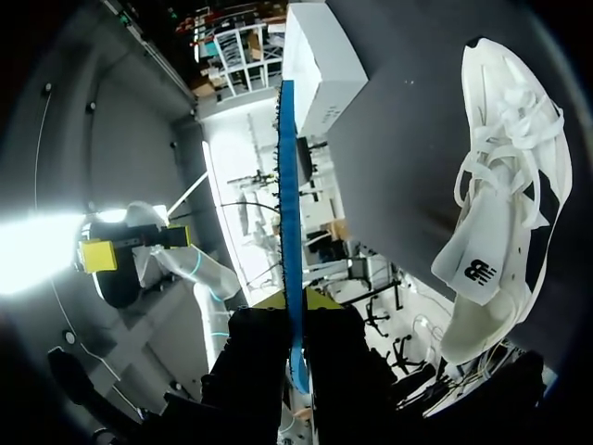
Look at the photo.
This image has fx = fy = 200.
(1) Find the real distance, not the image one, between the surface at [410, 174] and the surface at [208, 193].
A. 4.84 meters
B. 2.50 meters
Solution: A
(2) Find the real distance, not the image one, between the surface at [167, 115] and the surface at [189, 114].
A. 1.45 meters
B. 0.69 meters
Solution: B
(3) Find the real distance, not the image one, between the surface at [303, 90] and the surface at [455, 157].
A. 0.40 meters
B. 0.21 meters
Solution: A
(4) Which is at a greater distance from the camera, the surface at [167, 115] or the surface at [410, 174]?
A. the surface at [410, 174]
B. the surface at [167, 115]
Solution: B
